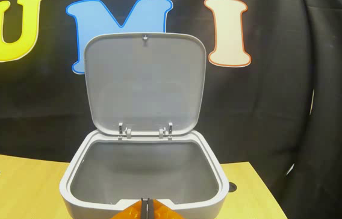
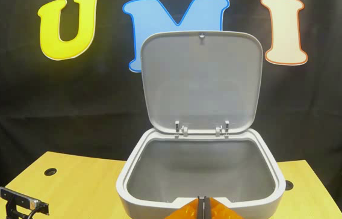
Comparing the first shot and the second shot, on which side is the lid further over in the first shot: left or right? left
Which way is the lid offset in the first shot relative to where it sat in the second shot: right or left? left
